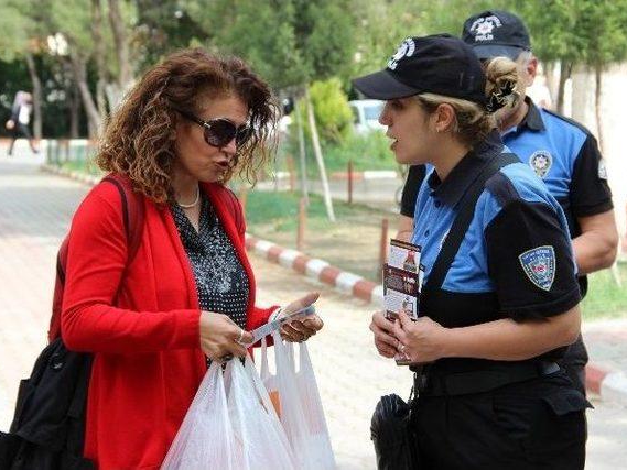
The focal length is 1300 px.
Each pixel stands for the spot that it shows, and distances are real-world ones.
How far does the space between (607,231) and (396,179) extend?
2057 cm

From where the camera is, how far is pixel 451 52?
2.73 metres

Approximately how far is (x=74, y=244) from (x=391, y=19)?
13800 mm

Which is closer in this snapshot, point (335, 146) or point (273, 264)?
point (273, 264)

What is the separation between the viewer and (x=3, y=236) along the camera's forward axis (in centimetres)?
1550

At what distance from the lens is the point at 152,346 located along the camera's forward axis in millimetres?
2855

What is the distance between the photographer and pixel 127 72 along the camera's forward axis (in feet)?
73.5

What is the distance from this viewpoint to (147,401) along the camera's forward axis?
116 inches

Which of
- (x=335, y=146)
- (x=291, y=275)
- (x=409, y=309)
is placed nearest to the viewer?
(x=409, y=309)

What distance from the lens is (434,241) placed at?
2.79 metres

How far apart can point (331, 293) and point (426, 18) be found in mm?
3216

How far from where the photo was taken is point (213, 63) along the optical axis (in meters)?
3.06

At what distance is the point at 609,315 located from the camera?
9.25 metres

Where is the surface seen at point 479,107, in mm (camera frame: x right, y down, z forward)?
(352, -271, 2757)

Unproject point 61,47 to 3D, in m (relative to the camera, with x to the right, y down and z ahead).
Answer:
(-8.71, -6.47, 44.81)

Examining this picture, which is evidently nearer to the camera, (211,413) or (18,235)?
(211,413)

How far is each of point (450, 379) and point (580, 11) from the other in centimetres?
762

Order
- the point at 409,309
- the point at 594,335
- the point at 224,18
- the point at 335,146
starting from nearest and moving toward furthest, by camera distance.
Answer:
1. the point at 409,309
2. the point at 594,335
3. the point at 224,18
4. the point at 335,146

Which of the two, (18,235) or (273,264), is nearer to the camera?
(273,264)

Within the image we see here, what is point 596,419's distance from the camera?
686cm

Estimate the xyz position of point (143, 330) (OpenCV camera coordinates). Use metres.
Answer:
(-0.37, 0.21, 2.83)

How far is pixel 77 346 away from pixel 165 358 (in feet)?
0.72

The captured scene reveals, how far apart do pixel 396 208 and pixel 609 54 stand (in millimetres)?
8542
